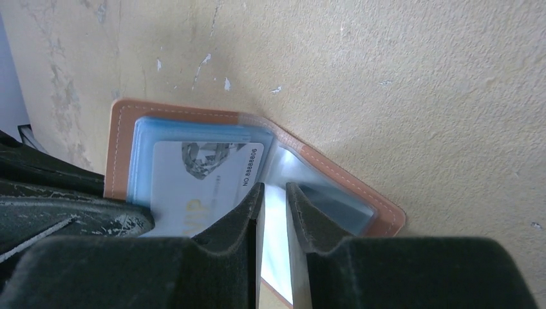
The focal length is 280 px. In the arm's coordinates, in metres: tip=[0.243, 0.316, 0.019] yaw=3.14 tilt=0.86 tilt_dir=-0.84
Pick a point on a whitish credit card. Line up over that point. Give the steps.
Whitish credit card: pixel (199, 174)
Spot straight below the gripper: (282, 184)
Gap right in the image ≈ -0.022 m
Gap up in the image ≈ 0.011 m
Image right, in the arm's axes = (cos(yaw), sin(yaw)) = (cos(3.14), sin(3.14)) = (-1.000, 0.002)
Image up, in the arm's axes = (-sin(yaw), cos(yaw)) = (-0.002, -1.000)
Move = gap right × image right + gap up × image up = -0.022 × (-1.000, 0.002) + 0.011 × (-0.002, -1.000) = (0.022, -0.011) m
New position = tip + move = (0.243, 0.316) + (0.022, -0.011) = (0.265, 0.305) m
Distance to move = √(0.022² + (-0.011)²) = 0.025 m
Lined up before moving (within 0.02 m)? 0.025 ≥ 0.02, so no
